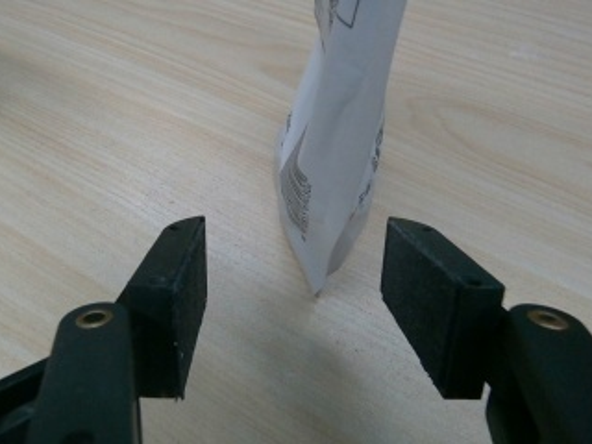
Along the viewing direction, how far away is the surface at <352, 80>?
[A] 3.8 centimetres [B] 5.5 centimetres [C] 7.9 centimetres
[C] 7.9 centimetres

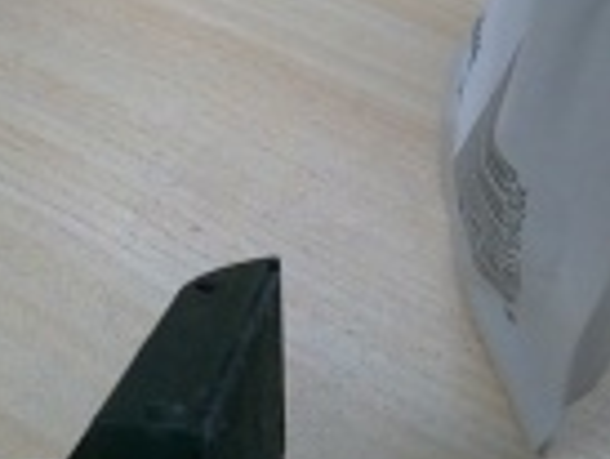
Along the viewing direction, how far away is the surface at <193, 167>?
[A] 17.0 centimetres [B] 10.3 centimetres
[A] 17.0 centimetres

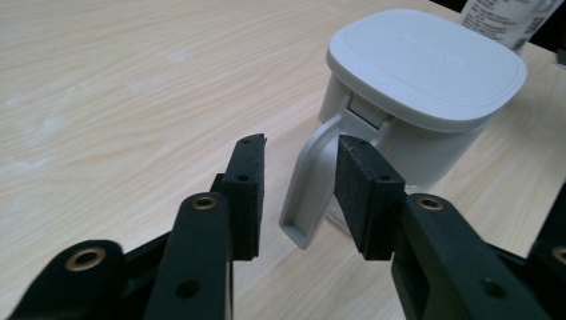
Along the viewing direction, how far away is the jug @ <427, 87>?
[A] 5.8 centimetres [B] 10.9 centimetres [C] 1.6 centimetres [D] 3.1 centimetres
[B] 10.9 centimetres

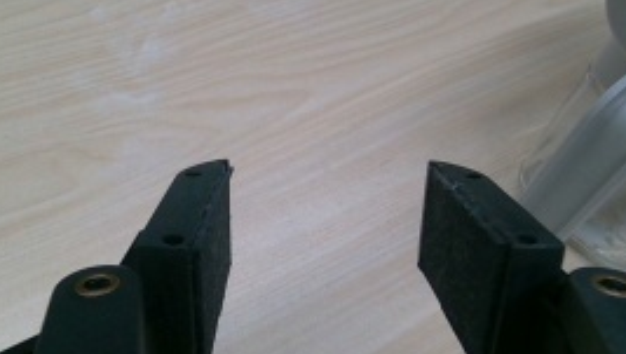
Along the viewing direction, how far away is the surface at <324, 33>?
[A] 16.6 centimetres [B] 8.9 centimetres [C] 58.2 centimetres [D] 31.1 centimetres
[D] 31.1 centimetres

